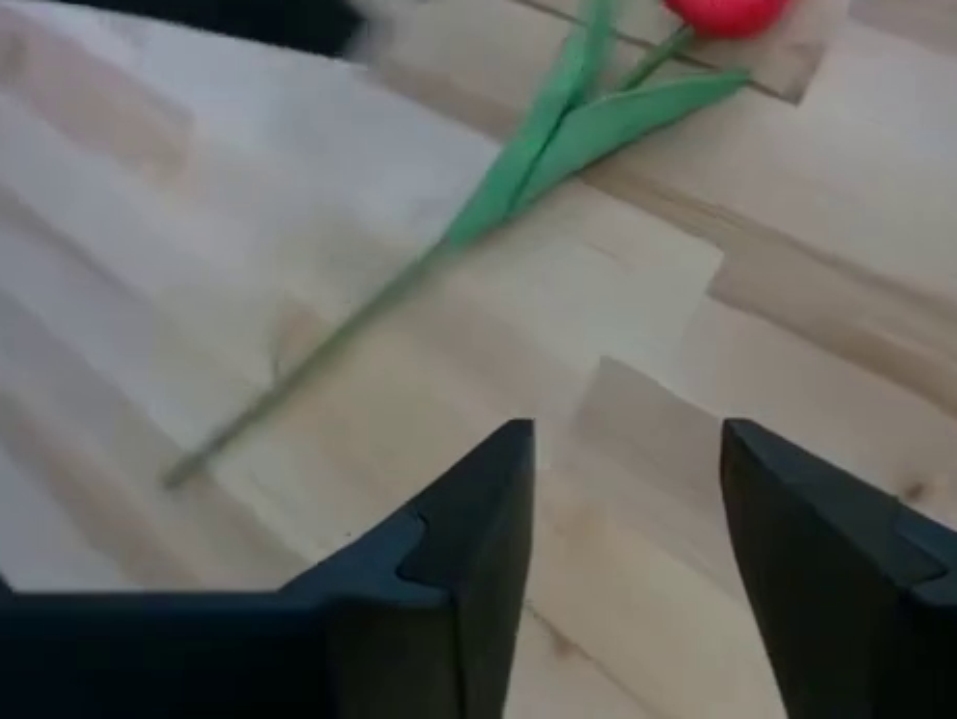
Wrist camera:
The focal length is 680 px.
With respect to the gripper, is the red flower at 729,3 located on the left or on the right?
right
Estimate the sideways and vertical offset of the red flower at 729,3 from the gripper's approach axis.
right by 3.0 centimeters, then up by 7.8 centimeters
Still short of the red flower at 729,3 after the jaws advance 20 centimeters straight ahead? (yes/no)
no
